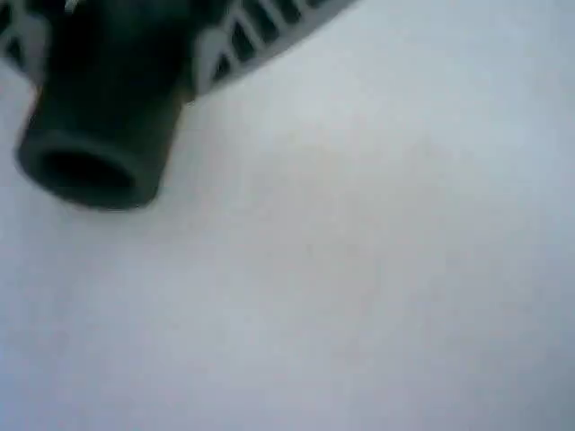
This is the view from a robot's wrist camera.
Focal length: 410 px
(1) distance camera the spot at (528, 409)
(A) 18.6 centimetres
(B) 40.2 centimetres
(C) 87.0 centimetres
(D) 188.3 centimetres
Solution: A
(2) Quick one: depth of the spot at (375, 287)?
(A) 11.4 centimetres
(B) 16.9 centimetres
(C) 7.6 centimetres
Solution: B
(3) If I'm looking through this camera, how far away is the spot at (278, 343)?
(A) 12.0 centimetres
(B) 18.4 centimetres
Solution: B
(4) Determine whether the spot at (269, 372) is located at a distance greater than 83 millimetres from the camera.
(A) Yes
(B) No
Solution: A
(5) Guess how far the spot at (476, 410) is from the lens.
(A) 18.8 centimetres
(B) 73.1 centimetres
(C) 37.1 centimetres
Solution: A
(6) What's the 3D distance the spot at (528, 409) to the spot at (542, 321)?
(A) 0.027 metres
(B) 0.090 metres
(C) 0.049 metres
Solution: C
